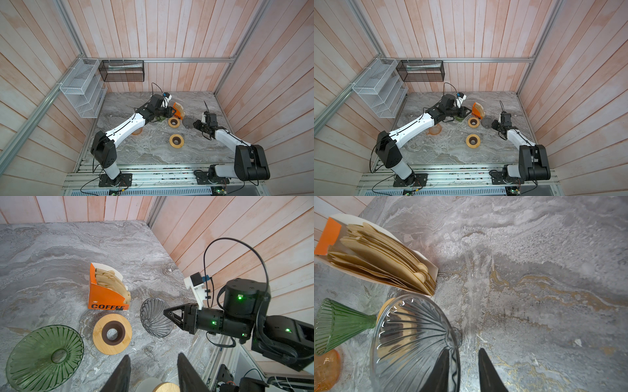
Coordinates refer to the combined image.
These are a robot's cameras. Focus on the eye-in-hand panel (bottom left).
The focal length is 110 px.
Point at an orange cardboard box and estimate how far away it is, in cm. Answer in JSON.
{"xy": [105, 297], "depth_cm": 27.3}
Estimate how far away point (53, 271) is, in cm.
30.6
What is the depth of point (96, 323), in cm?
28.3
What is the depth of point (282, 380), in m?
0.52
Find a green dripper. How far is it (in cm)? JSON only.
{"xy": [46, 357], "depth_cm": 22.0}
